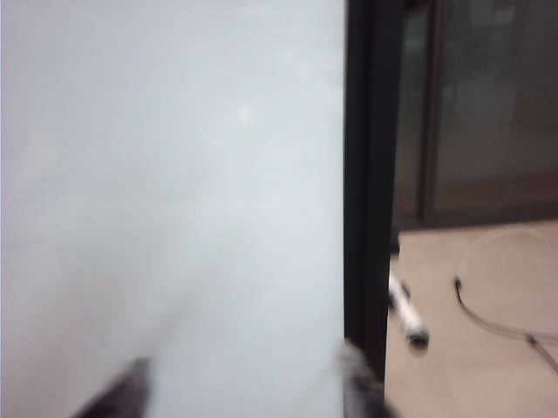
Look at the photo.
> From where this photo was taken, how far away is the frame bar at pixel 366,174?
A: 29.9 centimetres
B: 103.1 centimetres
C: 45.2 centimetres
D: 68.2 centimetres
A
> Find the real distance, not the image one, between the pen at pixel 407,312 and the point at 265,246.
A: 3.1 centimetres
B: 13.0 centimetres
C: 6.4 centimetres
B
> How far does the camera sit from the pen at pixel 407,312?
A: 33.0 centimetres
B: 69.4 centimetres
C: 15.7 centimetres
A
